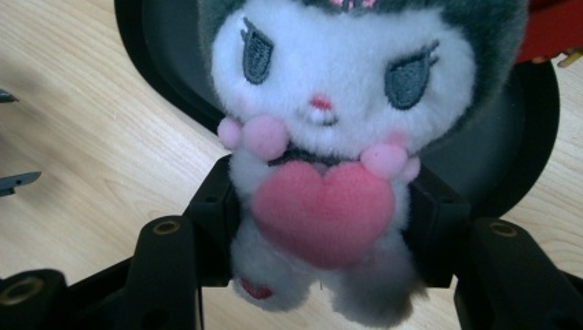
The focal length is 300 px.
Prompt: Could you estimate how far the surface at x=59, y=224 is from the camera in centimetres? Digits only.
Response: 25.8

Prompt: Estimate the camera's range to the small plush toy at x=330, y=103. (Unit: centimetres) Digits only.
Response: 5.7

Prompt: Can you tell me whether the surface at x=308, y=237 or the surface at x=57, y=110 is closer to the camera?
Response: surface at x=308, y=237

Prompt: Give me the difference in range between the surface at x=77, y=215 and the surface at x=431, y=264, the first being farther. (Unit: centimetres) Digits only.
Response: 18.0

